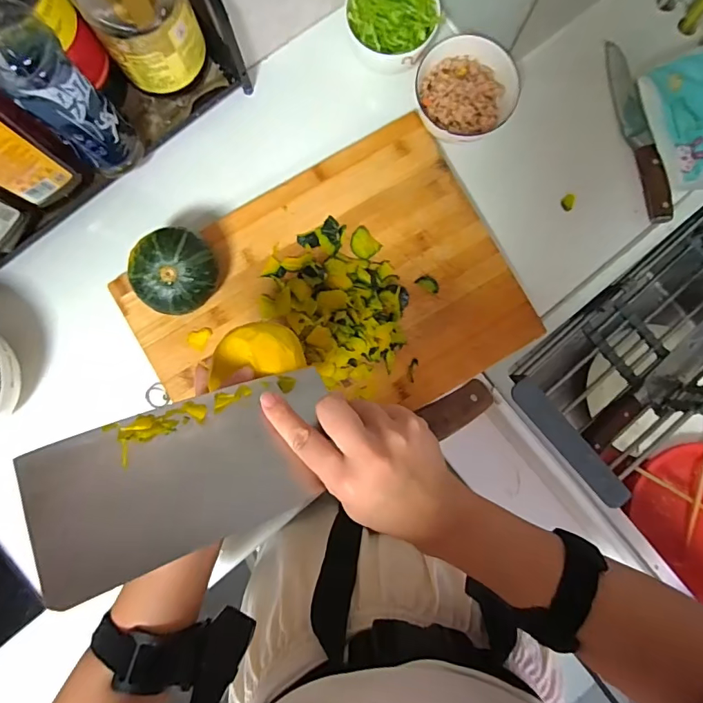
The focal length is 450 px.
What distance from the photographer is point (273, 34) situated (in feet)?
1.713

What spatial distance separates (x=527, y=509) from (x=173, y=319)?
46.7 centimetres

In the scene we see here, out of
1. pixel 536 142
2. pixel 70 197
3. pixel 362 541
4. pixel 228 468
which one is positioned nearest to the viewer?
pixel 228 468

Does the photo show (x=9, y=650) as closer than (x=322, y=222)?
No

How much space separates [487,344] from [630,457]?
0.275 meters

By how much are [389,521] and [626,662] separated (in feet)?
0.573

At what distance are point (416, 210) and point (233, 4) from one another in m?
0.277

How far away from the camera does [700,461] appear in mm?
708

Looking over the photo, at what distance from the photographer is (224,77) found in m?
0.536

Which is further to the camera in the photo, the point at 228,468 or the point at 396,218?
the point at 396,218

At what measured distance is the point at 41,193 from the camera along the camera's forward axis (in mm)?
483

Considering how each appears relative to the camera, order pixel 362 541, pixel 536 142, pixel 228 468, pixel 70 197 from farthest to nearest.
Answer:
pixel 536 142 → pixel 70 197 → pixel 362 541 → pixel 228 468

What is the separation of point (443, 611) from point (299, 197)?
44.3 centimetres

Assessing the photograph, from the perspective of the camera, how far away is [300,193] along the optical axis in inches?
20.83

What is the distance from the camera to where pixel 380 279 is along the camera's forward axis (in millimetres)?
526

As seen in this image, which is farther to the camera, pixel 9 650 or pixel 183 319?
pixel 9 650

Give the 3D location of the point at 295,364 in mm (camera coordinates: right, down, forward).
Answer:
(-42, 10, 339)

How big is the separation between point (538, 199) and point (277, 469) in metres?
0.487

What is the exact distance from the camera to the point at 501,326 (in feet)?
1.744

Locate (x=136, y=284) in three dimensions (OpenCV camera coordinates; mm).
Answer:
(-219, -68, 460)

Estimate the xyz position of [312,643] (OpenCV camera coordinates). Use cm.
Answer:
(-3.0, 22.8, 35.2)

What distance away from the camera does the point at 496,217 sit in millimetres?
590

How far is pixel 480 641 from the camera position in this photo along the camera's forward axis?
356mm
